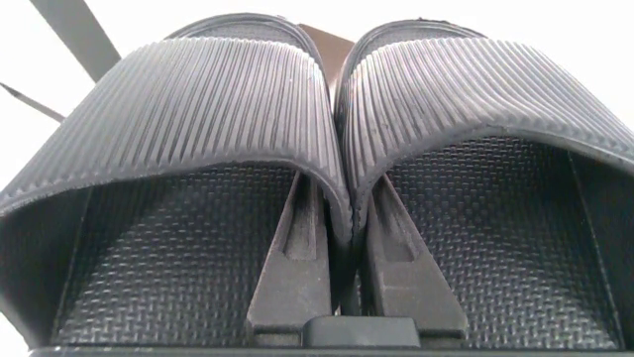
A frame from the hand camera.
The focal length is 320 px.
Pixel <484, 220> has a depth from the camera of 5 inches.
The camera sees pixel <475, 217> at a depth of 5 inches.
